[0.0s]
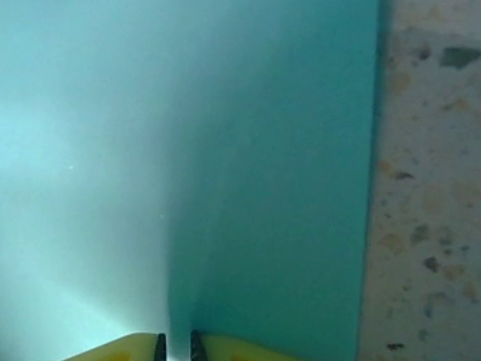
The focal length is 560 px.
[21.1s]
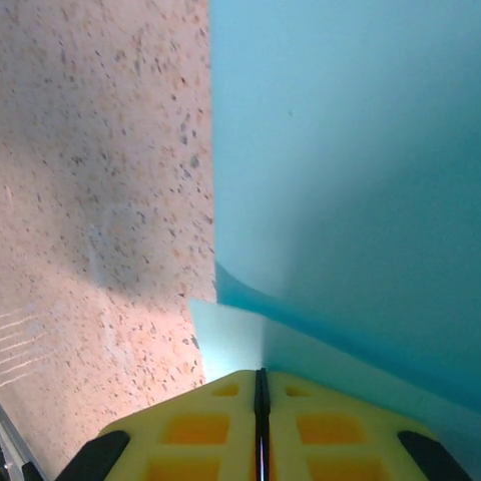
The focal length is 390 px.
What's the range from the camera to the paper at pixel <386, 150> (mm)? 68
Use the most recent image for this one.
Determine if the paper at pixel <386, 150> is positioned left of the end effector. Nope.
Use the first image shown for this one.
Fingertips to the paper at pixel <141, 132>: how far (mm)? 39
